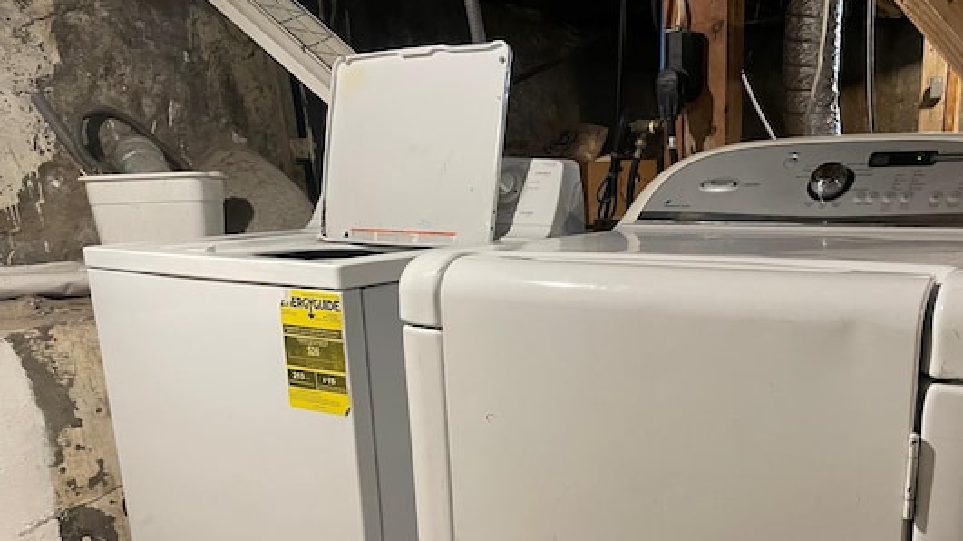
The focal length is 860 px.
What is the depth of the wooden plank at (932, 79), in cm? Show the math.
Endpoints: (927, 39), (922, 130)
True span ~ 37.7 cm
Span in the image = sqrt((927 - 922)**2 + (130 - 39)**2) = 91 px
Depth = focal length * true span / span in the image = 860 * 37.7 / 91 = 356.3 cm
